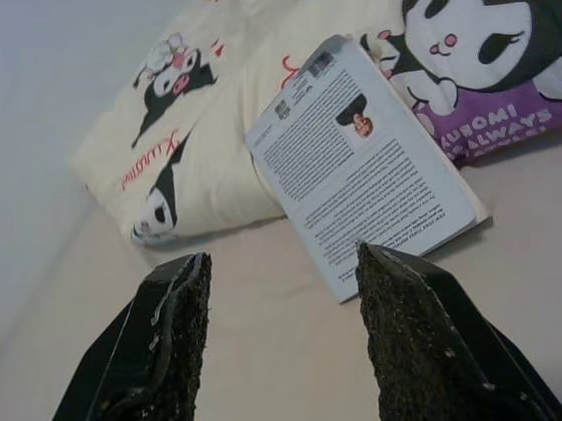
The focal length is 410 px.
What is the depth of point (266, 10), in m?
0.638
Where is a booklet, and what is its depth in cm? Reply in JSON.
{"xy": [356, 173], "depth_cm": 33.6}
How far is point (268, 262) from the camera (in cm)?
44.0
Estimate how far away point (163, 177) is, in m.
0.469
